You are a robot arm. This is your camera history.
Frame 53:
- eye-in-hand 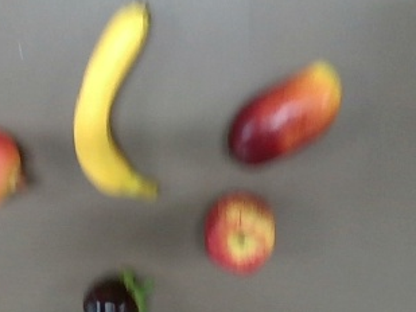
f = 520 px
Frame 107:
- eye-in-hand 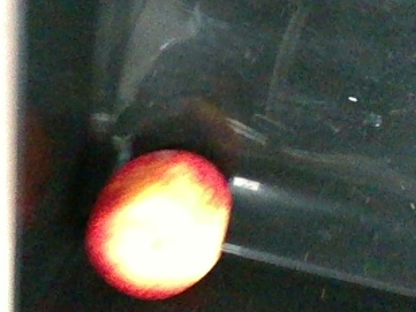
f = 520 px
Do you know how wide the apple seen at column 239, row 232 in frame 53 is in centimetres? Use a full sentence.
For the apple seen at column 239, row 232 in frame 53, the width is 6.8 centimeters.
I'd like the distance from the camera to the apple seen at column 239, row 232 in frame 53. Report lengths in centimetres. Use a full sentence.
The range from the camera to the apple seen at column 239, row 232 in frame 53 is 49.6 centimeters.
